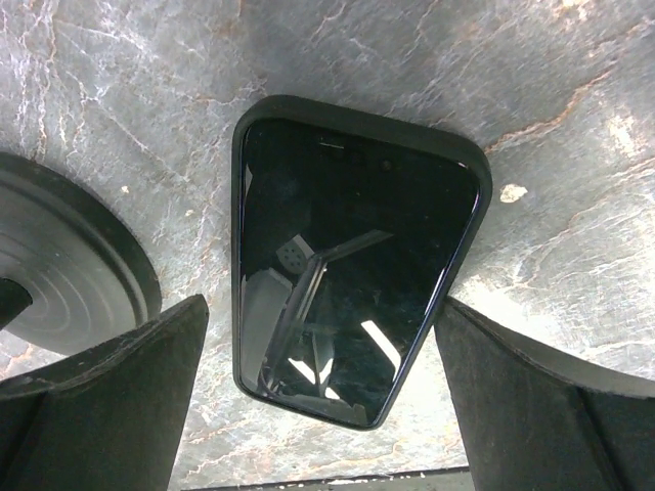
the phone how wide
I'd estimate 7.5 centimetres.

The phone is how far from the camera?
Somewhere near 12.1 centimetres.

